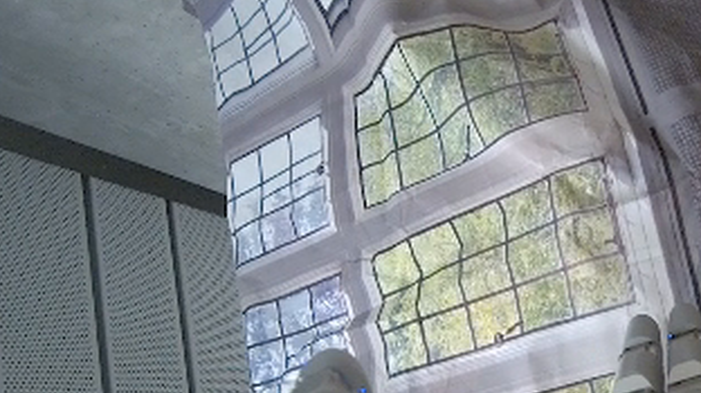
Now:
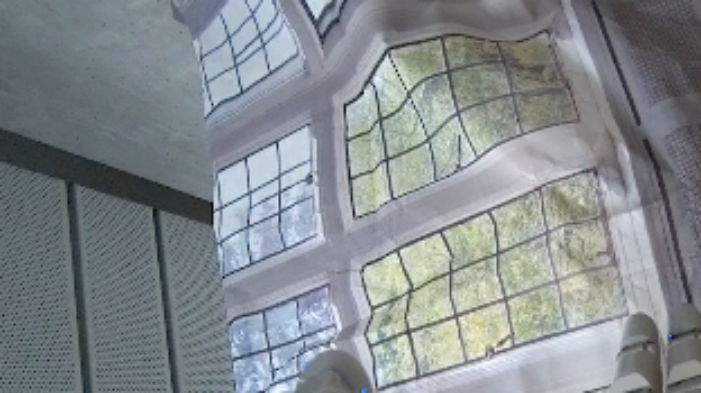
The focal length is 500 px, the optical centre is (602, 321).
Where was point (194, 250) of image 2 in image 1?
[204, 242]
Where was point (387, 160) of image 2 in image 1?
[397, 151]
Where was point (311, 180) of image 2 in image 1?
[322, 171]
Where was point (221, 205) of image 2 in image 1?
[234, 196]
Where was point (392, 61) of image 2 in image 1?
[401, 52]
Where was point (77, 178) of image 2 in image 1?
[92, 170]
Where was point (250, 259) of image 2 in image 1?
[264, 248]
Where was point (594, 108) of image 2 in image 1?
[601, 97]
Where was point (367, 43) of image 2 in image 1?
[376, 34]
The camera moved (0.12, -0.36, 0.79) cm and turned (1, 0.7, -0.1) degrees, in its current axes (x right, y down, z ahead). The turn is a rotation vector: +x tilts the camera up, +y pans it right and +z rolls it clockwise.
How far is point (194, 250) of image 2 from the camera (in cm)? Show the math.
Match in image 1: (204, 242)
Lens distortion: small
Corrected for the turn = (204, 242) rotated by (-1, -0.7, 0.1) degrees = (195, 249)
Shift in x = 195 − 194 = 1 px, too small to triangulate
Depth by eye ≈ 144.5 cm
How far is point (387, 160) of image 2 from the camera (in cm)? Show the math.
Match in image 1: (397, 151)
Lens distortion: small, but non-square pixels can throw off triangulation
Depth by eye ≈ 66.5 cm
